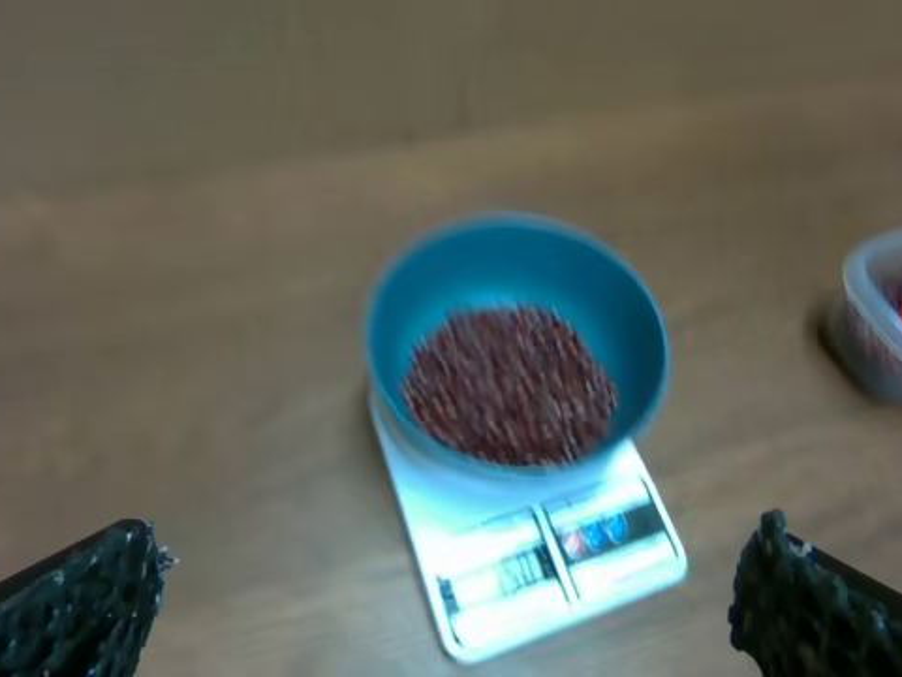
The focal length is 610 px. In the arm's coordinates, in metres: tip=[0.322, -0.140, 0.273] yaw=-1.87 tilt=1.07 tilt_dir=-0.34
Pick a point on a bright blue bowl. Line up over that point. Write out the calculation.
Bright blue bowl: at (508, 256)
Going straight down, the gripper lands: below the image
Offset right in the image: about 0.047 m
Offset up in the image: about 0.247 m
Image right, in the arm's axes = (cos(yaw), sin(yaw)) = (cos(-1.87), sin(-1.87)) = (-0.295, -0.956)
Image up, in the arm's axes = (-sin(yaw), cos(yaw)) = (0.956, -0.295)
Move = offset right * image right + offset up * image up = 0.047 * (-0.295, -0.956) + 0.247 * (0.956, -0.295) = (0.222, -0.118) m
Target = tip + move = (0.322, -0.140) + (0.222, -0.118) = (0.544, -0.258) m
Length of the move = sqrt(0.222^2 + (-0.118)^2) = 0.251 m
Already lined up (within 0.02 m)? 0.251 >= 0.02, so no
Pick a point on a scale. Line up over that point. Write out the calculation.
Scale: at (545, 548)
Going straight down, the gripper lands: below the image
Offset right in the image: about 0.073 m
Offset up in the image: about 0.078 m
Image right, in the arm's axes = (cos(yaw), sin(yaw)) = (cos(-1.87), sin(-1.87)) = (-0.295, -0.956)
Image up, in the arm's axes = (-sin(yaw), cos(yaw)) = (0.956, -0.295)
Move = offset right * image right + offset up * image up = 0.073 * (-0.295, -0.956) + 0.078 * (0.956, -0.295) = (0.053, -0.093) m
Target = tip + move = (0.322, -0.140) + (0.053, -0.093) = (0.375, -0.233) m
Length of the move = sqrt(0.053^2 + (-0.093)^2) = 0.107 m
Already lined up (within 0.02 m)? 0.107 >= 0.02, so no
